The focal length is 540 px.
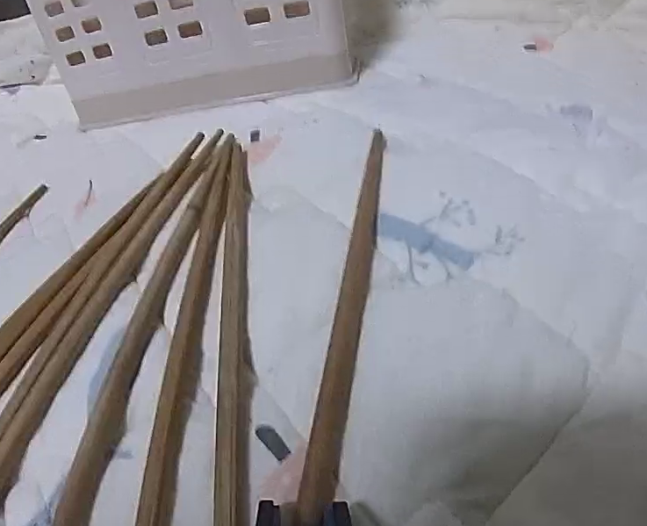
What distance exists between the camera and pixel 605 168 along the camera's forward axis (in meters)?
0.220

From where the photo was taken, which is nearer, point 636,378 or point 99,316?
point 636,378

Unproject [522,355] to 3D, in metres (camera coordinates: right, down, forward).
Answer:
(0.058, 0.025, 0.147)

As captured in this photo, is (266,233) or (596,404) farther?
(266,233)

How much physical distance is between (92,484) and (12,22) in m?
0.407

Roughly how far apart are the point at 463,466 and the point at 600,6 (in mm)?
375

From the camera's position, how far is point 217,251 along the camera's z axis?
8.09 inches

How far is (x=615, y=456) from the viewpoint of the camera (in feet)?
0.385

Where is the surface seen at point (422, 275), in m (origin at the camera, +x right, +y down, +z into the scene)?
(0.033, 0.004, 0.179)

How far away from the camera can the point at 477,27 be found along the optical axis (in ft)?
1.174

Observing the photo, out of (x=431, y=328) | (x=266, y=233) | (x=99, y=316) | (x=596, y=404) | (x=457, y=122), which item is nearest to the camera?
(x=596, y=404)

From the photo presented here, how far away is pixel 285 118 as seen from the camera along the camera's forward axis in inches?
11.40

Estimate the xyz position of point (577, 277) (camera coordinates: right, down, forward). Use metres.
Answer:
(0.085, 0.001, 0.168)

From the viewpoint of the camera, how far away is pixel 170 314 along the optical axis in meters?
0.184

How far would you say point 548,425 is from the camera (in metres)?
0.128

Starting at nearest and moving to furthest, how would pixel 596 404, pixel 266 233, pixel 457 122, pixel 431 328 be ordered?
pixel 596 404 → pixel 431 328 → pixel 266 233 → pixel 457 122

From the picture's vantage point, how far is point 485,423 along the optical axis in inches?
5.19

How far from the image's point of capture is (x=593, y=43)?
338mm

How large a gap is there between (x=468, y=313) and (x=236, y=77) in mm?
216

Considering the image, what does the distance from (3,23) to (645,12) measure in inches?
19.83

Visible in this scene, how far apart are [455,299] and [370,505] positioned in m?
0.074

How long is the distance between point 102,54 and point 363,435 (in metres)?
0.289

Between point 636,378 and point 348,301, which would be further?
point 348,301
